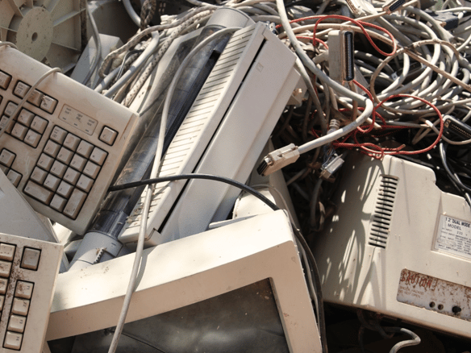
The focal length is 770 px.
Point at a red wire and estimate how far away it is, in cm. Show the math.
Location: (379, 118)
Opposite edges: (332, 143), (443, 121)
Apparent size = sqrt((443 - 332)**2 + (143 - 121)**2) = 113 px
Physical size ~ 15.5 cm
Depth = focal length * physical size / apparent size = 770 * 15.5 / 113 = 105.6 cm
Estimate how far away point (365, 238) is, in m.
0.99
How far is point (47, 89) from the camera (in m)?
0.99
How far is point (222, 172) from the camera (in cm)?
96.5
